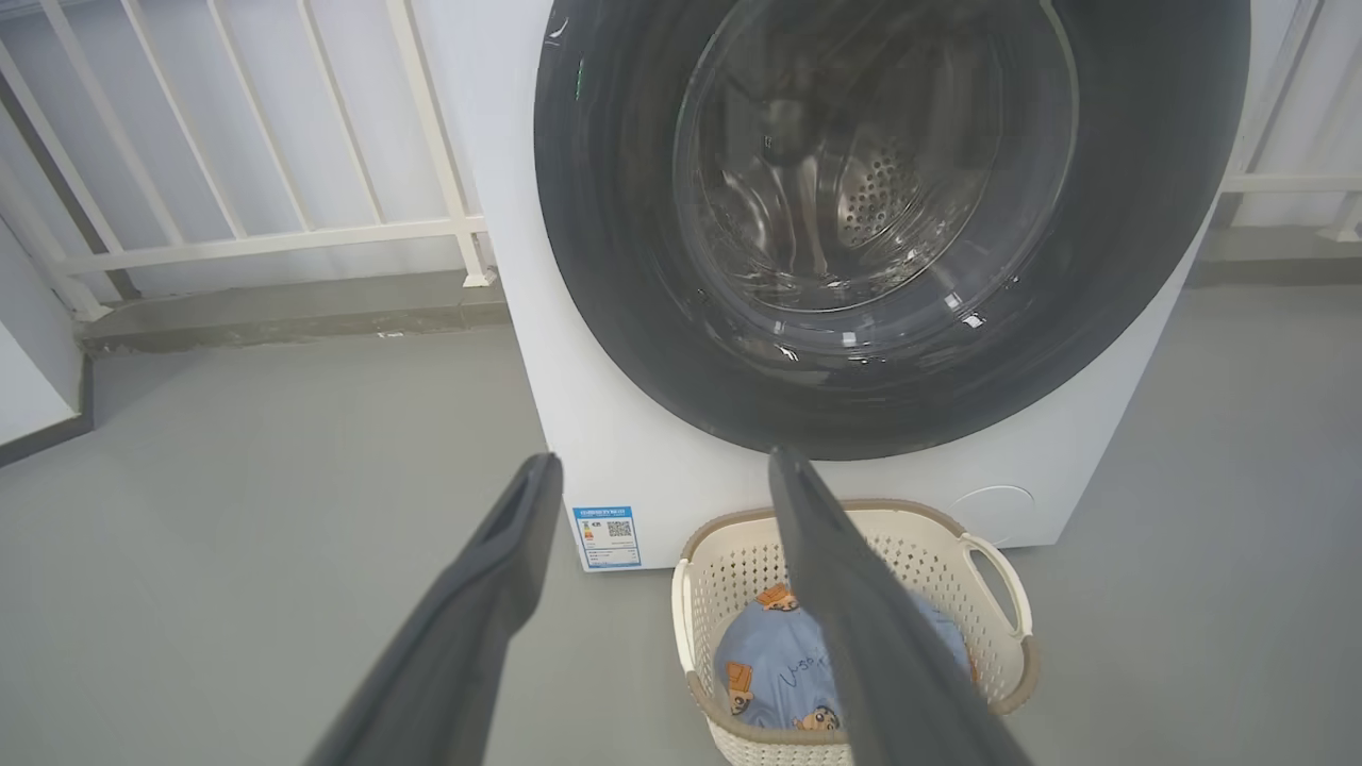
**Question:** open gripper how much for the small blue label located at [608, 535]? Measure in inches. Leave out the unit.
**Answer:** 2.6

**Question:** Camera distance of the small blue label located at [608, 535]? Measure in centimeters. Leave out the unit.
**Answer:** 61.3

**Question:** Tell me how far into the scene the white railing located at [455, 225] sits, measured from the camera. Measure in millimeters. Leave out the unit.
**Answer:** 1168

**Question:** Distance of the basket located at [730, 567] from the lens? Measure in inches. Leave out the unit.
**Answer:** 22.6

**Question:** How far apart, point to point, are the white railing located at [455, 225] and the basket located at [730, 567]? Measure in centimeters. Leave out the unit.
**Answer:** 96.7

